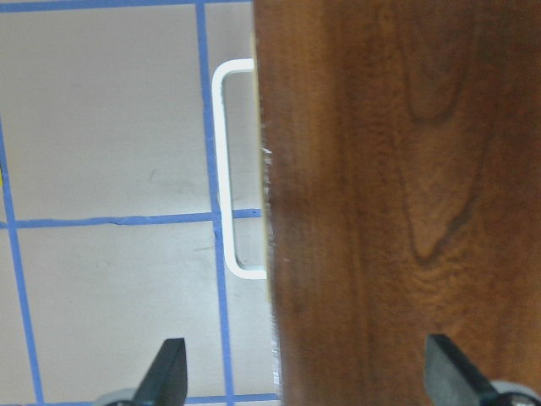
Projected onto the approach axis, the distance from the fingertips to the white curved handle comes to 29.9 cm.
For a straight-on approach to the white curved handle, shift the end effector 5.4 cm to the left and 18.0 cm up.
